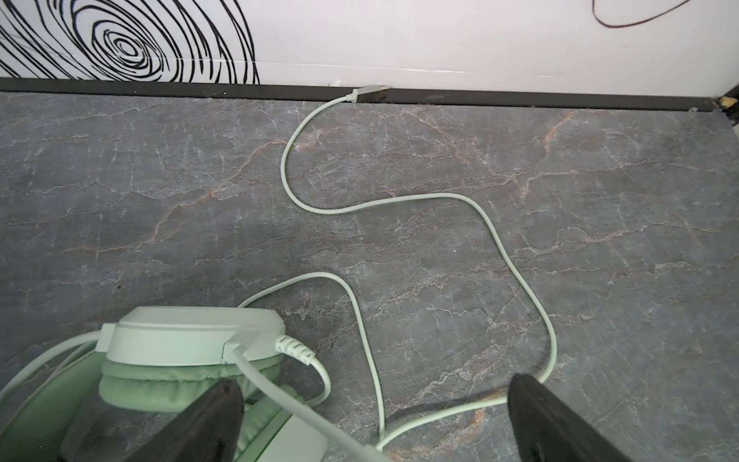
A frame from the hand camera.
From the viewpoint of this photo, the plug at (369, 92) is 338 mm away.
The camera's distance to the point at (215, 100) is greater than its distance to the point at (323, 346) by 88 mm.
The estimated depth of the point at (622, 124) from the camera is 328 mm.
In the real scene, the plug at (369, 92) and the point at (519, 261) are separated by 240 mm, point to point.
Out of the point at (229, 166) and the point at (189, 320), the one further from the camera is the point at (229, 166).
